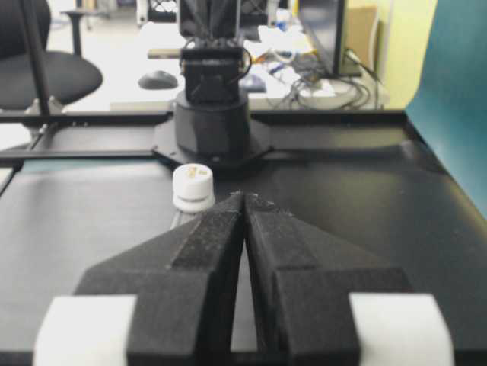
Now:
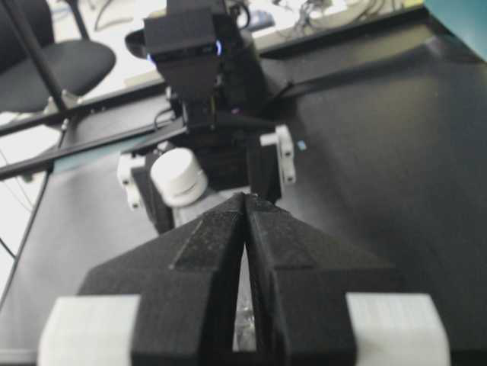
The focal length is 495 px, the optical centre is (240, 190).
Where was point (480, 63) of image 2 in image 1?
[443, 174]
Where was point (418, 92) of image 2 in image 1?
[386, 186]
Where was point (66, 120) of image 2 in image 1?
[45, 125]
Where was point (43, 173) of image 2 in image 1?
[9, 169]
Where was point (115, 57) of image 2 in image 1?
[102, 78]
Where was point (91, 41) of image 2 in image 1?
[82, 58]
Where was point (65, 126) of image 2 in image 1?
[43, 130]
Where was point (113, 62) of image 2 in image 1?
[99, 83]
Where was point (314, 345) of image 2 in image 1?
on the gripper
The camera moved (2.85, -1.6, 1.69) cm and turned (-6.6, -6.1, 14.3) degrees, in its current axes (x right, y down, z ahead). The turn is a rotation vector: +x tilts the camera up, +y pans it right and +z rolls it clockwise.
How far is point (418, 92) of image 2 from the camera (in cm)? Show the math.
Same point in image 1: (386, 186)
Lens distortion: small
Without the rotation = (386, 186) rotated by (6.6, 6.1, -14.3) degrees = (434, 83)
Shift in x = 434 - 418 = 16 px
Pixels from centre = 434 - 240 = 194 px
Depth = (focal length * move right - pixels from centre * move ahead) / shift = (495 * 2.85 - 194 * 1.69) / 16 = (1410.75 - 327.86) / 16 = 1082.89 / 16 = 67.7 cm
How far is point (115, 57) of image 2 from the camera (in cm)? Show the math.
Same point in image 1: (102, 78)
Lens distortion: small
Without the rotation = (102, 78) rotated by (6.6, 6.1, -14.3) degrees = (123, 52)
Shift in x = 123 - 115 = 8 px, too small to triangulate
Depth ~ 177.7 cm
